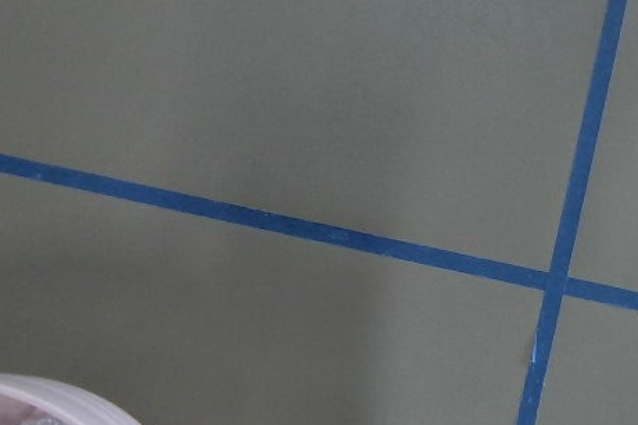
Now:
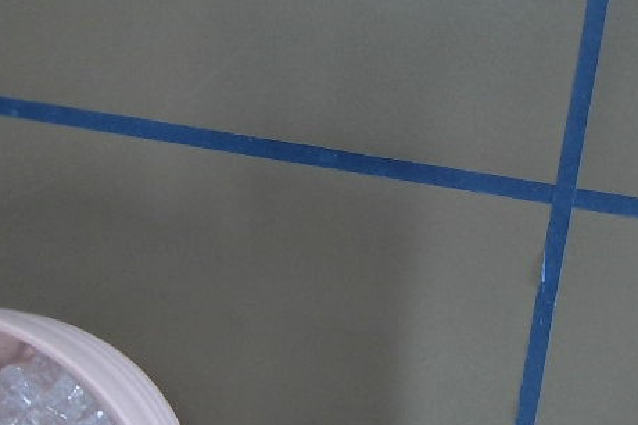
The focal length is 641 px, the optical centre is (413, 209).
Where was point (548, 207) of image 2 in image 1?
[541, 293]
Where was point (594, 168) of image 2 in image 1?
[585, 259]
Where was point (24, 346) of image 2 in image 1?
[34, 408]
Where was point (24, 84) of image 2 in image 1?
[48, 149]
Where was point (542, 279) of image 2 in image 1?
[533, 360]
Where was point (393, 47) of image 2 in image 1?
[404, 137]
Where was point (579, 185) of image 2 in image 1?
[570, 274]
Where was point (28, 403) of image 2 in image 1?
out of view
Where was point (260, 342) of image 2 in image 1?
[263, 408]
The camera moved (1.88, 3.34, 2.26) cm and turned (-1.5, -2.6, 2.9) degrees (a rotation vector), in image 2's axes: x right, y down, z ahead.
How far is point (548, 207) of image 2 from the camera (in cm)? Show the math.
Same point in image 1: (541, 293)
Lens distortion: small
With the camera's turn undone = (541, 293) rotated by (1.5, 2.6, -2.9) degrees = (575, 269)
Shift in y = 269 − 207 = 62 px
Pixels from centre = 269 − 209 = 60 px
Depth = (focal length × move down − pixels from centre × move ahead) / shift = (641 × 3.34 − 60 × 2.26) / 62 = (2140.94 − 135.6) / 62 = 2005.34 / 62 = 32.3 cm
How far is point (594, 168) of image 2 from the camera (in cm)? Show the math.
Same point in image 1: (585, 259)
Lens distortion: small
With the camera's turn undone = (585, 259) rotated by (1.5, 2.6, -2.9) degrees = (618, 233)
Shift in y = 233 − 168 = 65 px
Pixels from centre = 233 − 209 = 24 px
Depth = (focal length × move down − pixels from centre × move ahead) / shift = (641 × 3.34 − 24 × 2.26) / 65 = (2140.94 − 54.24) / 65 = 2086.7 / 65 = 32.1 cm
